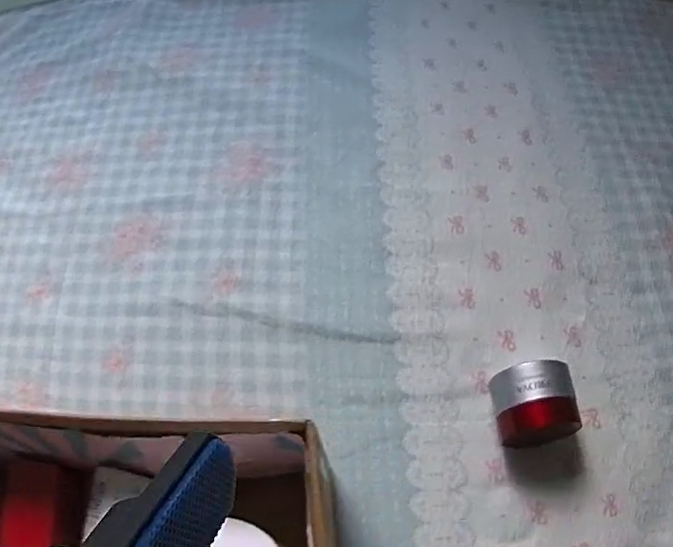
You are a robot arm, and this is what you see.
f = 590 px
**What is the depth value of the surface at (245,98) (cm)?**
51.3

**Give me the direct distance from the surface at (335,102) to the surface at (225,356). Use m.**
0.243

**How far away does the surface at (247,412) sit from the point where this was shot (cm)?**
38.0

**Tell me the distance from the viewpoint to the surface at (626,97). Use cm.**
49.3

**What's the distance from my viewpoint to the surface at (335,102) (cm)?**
50.4

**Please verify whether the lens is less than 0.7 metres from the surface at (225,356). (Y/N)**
Y

